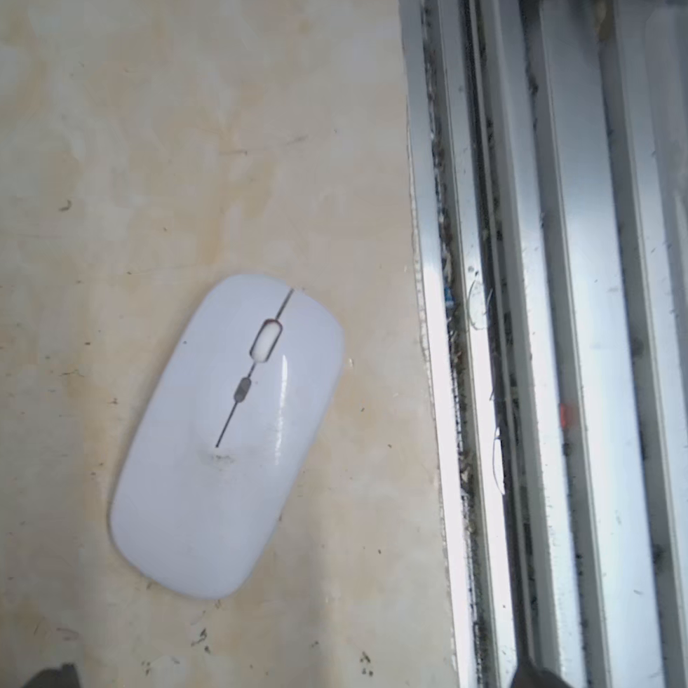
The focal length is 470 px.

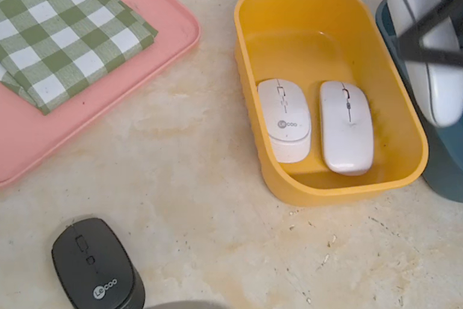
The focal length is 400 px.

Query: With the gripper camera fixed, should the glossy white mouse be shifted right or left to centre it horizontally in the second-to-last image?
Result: right
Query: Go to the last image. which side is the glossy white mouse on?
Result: right
